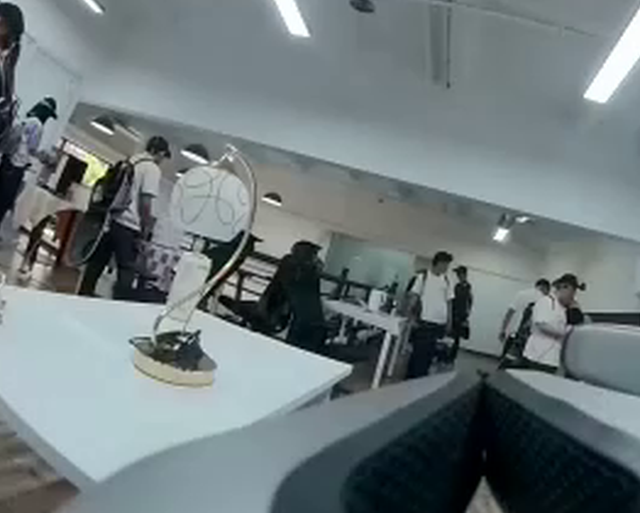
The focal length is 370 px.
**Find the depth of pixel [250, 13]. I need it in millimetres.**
4207 mm.

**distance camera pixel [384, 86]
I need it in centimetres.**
387.8 cm.

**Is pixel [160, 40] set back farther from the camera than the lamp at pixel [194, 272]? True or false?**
True.

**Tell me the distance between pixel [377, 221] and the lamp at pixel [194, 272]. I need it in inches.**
168.2 in.

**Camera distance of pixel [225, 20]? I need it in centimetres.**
459.2 cm.

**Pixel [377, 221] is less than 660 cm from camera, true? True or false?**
True.

